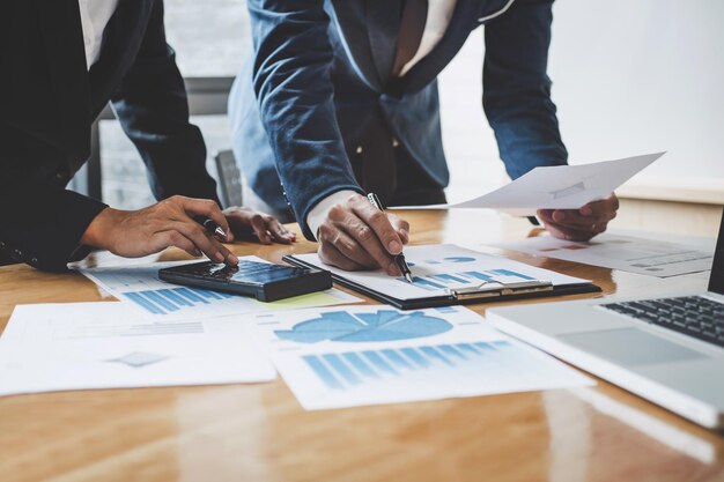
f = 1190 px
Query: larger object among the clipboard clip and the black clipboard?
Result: the black clipboard
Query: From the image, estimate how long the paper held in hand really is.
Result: 11.8 inches
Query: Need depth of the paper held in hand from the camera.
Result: 50.4 inches
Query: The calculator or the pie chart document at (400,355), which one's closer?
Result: the pie chart document
